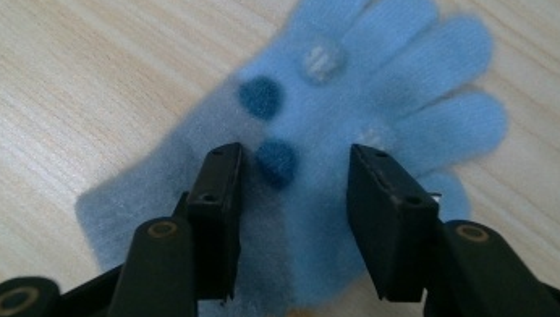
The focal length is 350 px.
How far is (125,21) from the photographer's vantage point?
0.11 m

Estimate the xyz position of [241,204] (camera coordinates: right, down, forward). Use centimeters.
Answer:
(-1.0, 1.2, 8.9)

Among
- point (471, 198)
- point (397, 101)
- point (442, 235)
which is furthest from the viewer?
point (471, 198)

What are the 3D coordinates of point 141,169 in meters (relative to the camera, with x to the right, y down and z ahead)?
(-0.041, 0.003, 0.101)

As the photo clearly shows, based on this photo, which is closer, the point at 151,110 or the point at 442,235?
the point at 442,235

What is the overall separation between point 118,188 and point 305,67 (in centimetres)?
6.2

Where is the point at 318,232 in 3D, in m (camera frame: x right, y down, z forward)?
(0.010, 0.019, 0.091)

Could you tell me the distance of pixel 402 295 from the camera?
0.233 feet

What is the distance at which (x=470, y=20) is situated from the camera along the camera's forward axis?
4.36 inches

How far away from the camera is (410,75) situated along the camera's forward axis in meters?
0.09

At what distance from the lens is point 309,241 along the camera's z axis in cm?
9.1

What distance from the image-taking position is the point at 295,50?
90mm

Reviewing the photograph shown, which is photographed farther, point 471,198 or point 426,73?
point 471,198

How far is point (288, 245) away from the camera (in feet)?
0.29

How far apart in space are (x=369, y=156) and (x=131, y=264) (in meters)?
0.06

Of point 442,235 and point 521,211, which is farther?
point 521,211

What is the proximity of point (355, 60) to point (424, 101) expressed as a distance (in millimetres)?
21

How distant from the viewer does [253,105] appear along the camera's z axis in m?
0.09

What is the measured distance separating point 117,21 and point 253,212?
0.254ft

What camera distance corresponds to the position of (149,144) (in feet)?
0.36

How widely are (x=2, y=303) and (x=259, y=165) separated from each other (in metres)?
0.06

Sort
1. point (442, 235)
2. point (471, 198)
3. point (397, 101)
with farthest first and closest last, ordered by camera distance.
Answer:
1. point (471, 198)
2. point (397, 101)
3. point (442, 235)
